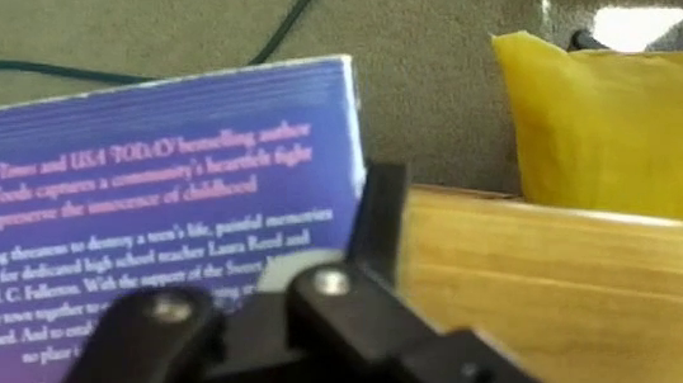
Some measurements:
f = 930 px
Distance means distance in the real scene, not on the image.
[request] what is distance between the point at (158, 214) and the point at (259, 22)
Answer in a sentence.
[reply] The segment joining the point at (158, 214) and the point at (259, 22) has a length of 34 inches.
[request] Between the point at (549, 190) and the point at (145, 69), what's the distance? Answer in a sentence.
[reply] The direct distance between the point at (549, 190) and the point at (145, 69) works out to 28 inches.
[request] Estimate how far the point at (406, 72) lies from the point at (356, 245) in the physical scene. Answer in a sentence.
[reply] The real-world distance between the point at (356, 245) and the point at (406, 72) is approximately 34 inches.
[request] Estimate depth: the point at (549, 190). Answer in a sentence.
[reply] The point at (549, 190) has a depth from the camera of 18 inches.
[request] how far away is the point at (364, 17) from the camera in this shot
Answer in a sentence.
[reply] The camera is separated from the point at (364, 17) by 39 inches.
